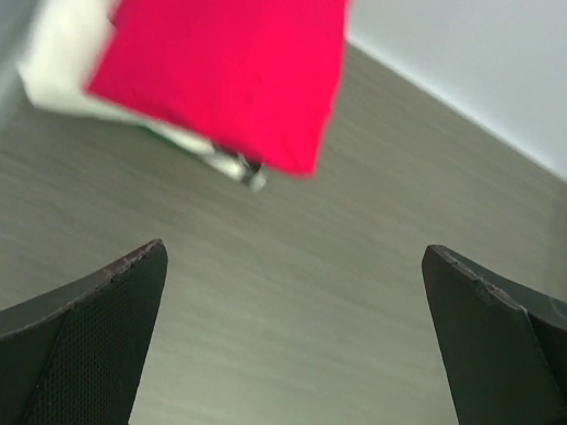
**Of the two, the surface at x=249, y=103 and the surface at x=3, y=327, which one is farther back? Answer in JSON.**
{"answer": "surface at x=249, y=103"}

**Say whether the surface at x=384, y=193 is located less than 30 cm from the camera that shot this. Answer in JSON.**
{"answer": false}

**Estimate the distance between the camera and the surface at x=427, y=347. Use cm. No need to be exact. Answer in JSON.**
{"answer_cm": 51}

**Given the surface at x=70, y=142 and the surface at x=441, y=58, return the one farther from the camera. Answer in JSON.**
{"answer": "surface at x=441, y=58"}

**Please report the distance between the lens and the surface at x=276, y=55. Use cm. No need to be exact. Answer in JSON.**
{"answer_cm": 38}

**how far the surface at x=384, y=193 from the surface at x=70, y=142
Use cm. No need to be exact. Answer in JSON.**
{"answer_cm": 35}

